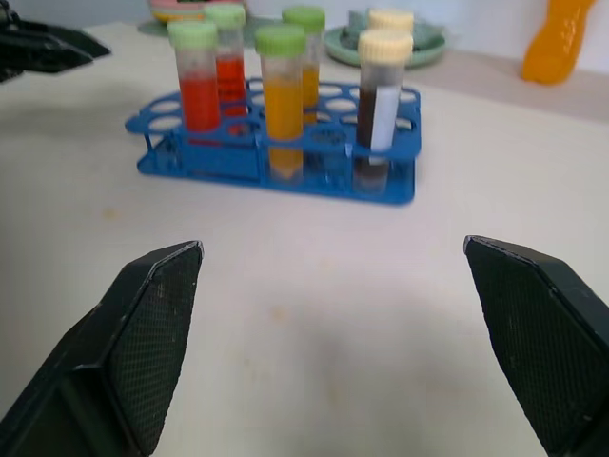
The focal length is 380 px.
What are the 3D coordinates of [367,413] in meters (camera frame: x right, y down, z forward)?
(0.030, 0.080, 0.163)

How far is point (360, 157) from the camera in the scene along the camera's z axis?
10.91 inches

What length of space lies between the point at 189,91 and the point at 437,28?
45.5cm

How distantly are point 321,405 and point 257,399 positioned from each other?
29 mm

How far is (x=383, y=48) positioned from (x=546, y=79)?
0.419 m

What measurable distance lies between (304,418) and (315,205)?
0.541 feet

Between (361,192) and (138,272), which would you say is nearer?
(138,272)

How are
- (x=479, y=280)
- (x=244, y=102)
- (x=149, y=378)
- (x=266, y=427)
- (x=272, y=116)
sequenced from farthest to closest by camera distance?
(x=244, y=102)
(x=272, y=116)
(x=266, y=427)
(x=479, y=280)
(x=149, y=378)

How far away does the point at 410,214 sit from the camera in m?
0.283

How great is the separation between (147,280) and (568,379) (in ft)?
0.251

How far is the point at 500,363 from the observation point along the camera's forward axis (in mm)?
84

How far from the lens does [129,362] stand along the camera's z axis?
62mm

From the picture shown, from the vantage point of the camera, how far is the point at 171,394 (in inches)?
3.07

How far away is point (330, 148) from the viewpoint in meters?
0.281

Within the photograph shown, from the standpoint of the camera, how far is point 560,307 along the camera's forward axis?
0.216 ft

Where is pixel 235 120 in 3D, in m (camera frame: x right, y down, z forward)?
(-0.053, -0.091, 0.316)

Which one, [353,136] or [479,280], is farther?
[353,136]

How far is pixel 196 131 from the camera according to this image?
0.302m

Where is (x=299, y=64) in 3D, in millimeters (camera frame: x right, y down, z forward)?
(0, -115, 261)

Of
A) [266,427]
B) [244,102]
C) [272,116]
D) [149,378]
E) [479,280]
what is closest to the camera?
[149,378]

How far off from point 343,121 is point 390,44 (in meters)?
0.093

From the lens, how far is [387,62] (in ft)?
0.774

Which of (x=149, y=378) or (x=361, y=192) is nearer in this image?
(x=149, y=378)
